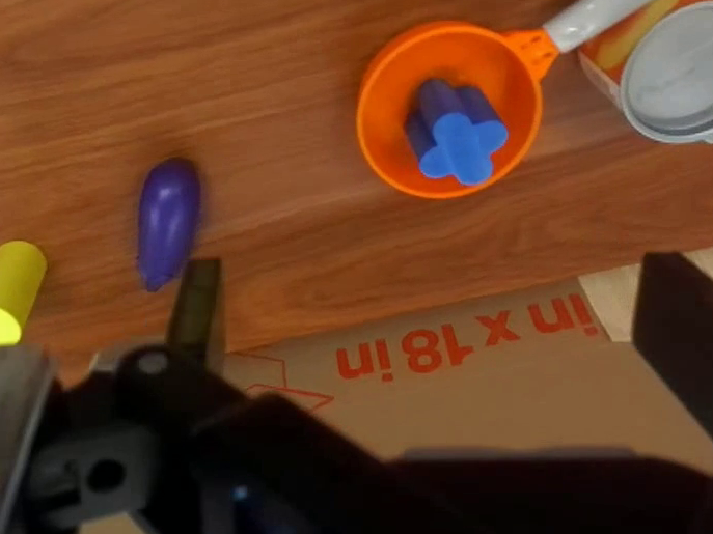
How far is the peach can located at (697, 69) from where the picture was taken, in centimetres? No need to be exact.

Around 34 centimetres.

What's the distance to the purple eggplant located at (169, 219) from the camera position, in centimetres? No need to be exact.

It's roughly 41 centimetres from the lens.

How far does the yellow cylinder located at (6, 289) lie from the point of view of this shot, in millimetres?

About 423 millimetres from the camera.

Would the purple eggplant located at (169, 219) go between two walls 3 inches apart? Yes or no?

yes

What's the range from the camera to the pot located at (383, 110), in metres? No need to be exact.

0.41 metres.

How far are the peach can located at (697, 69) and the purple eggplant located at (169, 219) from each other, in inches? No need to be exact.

Close to 11 inches.

